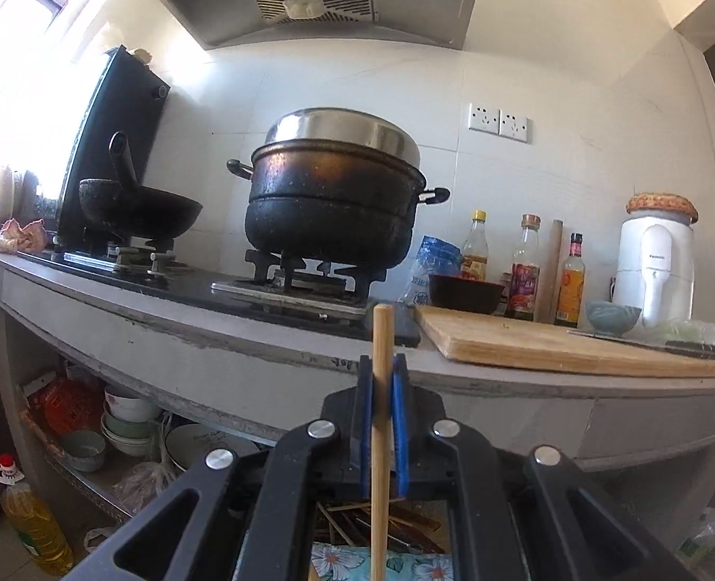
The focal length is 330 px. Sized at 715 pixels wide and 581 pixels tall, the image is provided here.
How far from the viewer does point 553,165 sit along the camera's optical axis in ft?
2.297

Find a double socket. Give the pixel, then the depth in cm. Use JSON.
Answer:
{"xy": [499, 125], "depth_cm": 71.6}

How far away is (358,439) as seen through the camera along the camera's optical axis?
0.079m

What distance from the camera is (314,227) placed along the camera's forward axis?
1.283 ft

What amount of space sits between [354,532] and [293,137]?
1.818 feet

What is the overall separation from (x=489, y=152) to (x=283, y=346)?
744mm

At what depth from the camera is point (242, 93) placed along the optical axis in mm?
802

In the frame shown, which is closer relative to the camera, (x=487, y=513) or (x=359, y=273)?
(x=487, y=513)

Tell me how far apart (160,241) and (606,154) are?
1.153 m

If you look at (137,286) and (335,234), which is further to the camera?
(335,234)

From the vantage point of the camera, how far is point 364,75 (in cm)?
75.8

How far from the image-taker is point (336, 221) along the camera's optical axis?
39.1cm

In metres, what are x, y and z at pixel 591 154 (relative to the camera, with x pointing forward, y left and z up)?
(0.683, -0.655, 0.387)

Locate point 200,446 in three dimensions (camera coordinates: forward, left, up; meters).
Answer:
(0.522, 0.307, -0.298)

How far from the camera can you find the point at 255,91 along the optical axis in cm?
79.7

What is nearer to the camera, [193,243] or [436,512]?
[436,512]

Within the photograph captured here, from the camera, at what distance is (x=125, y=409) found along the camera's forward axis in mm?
499

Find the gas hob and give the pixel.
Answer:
(229, 282)

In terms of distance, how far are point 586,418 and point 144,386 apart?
0.373 meters
